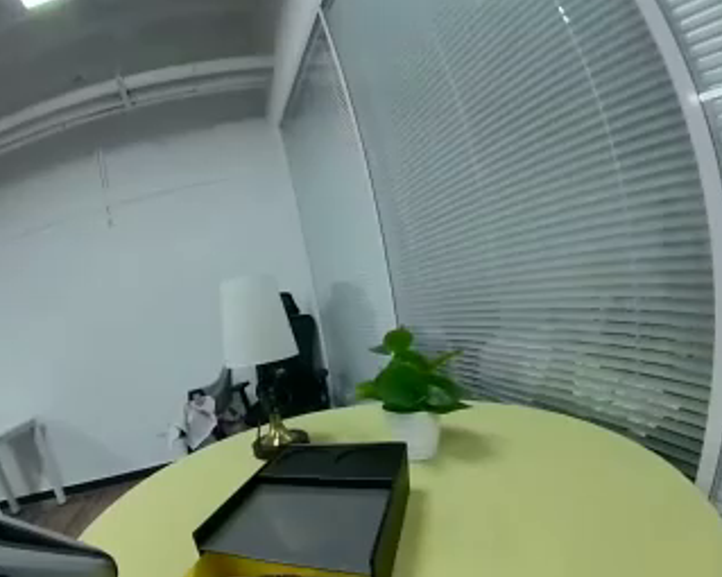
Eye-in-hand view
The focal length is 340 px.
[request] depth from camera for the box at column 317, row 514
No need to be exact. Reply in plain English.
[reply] The camera's distance to the box at column 317, row 514 comes out to 0.3 metres.
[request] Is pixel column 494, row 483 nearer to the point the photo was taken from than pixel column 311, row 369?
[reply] Yes.
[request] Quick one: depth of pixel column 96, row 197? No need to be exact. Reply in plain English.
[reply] Looking through the camera, pixel column 96, row 197 is about 2.2 metres away.
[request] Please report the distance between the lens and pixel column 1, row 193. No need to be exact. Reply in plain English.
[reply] The camera's distance to pixel column 1, row 193 comes out to 1.9 metres.
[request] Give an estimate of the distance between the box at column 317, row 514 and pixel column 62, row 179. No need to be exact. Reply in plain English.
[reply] distance from the box at column 317, row 514 to pixel column 62, row 179 is roughly 3.0 metres
